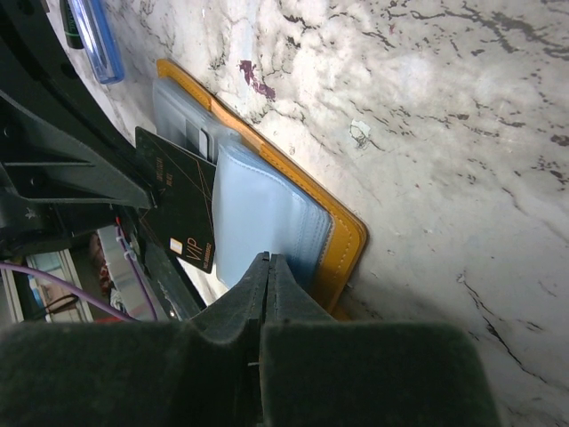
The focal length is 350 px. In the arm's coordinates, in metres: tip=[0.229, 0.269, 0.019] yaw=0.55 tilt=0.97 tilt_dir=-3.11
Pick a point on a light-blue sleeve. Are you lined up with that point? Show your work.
Light-blue sleeve: at (267, 209)
Spot straight below the gripper: (291, 253)
Error right in the picture ≈ -0.005 m
Error up in the picture ≈ 0.022 m
Picture right, in the arm's axes = (cos(yaw), sin(yaw)) = (cos(0.55), sin(0.55)) = (0.853, 0.523)
Picture up, in the arm's axes = (-sin(yaw), cos(yaw)) = (-0.523, 0.853)
Move = error right * picture right + error up * picture up = -0.005 * (0.853, 0.523) + 0.022 * (-0.523, 0.853) = (-0.016, 0.016) m
Goal = tip + move = (0.229, 0.269) + (-0.016, 0.016) = (0.213, 0.285) m
Distance to move = sqrt((-0.016)^2 + 0.016^2) = 0.023 m
Lined up (within 0.02 m)? 0.023 >= 0.02, so no
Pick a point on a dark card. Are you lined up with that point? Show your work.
Dark card: at (182, 209)
Spot straight below the gripper: (291, 253)
Error right in the picture ≈ -0.069 m
Error up in the picture ≈ 0.004 m
Picture right, in the arm's axes = (cos(yaw), sin(yaw)) = (cos(0.55), sin(0.55)) = (0.853, 0.523)
Picture up, in the arm's axes = (-sin(yaw), cos(yaw)) = (-0.523, 0.853)
Move = error right * picture right + error up * picture up = -0.069 * (0.853, 0.523) + 0.004 * (-0.523, 0.853) = (-0.061, -0.033) m
Goal = tip + move = (0.229, 0.269) + (-0.061, -0.033) = (0.168, 0.236) m
Distance to move = sqrt((-0.061)^2 + (-0.033)^2) = 0.069 m
Lined up (within 0.02 m)? 0.069 >= 0.02, so no
